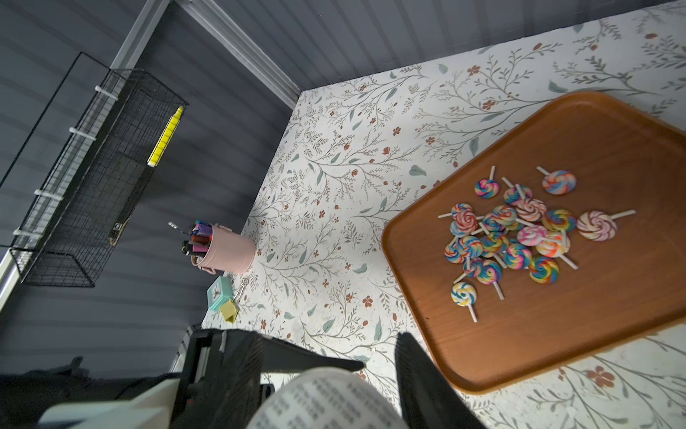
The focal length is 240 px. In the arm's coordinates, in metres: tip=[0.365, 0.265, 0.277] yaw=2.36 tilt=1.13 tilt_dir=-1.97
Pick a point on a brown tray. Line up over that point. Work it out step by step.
Brown tray: at (553, 324)
Where the gripper would land: (473, 359)
Offset right in the picture ≈ 0.081 m
Offset up in the picture ≈ 0.028 m
Picture right, in the arm's axes = (cos(yaw), sin(yaw)) = (cos(2.36), sin(2.36)) = (-0.710, 0.704)
Picture up, in the arm's axes = (-sin(yaw), cos(yaw)) = (-0.704, -0.710)
Move = offset right × picture right + offset up × picture up = 0.081 × (-0.710, 0.704) + 0.028 × (-0.704, -0.710) = (-0.077, 0.037) m
Goal = tip + move = (0.365, 0.265) + (-0.077, 0.037) = (0.288, 0.302) m
Length of the move = √((-0.077)² + 0.037²) = 0.085 m
Already lined up (within 0.02 m)? 0.085 ≥ 0.02, so no
